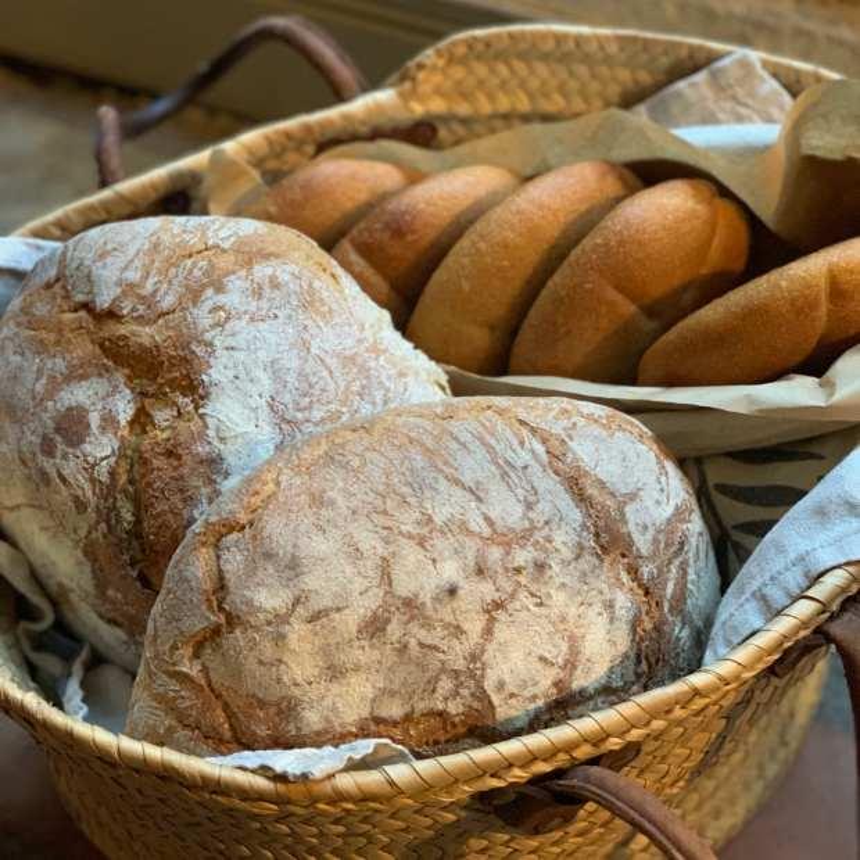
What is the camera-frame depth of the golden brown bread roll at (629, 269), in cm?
102.2
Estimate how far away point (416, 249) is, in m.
1.079
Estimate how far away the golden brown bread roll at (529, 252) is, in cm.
105.0
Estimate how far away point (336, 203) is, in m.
1.107
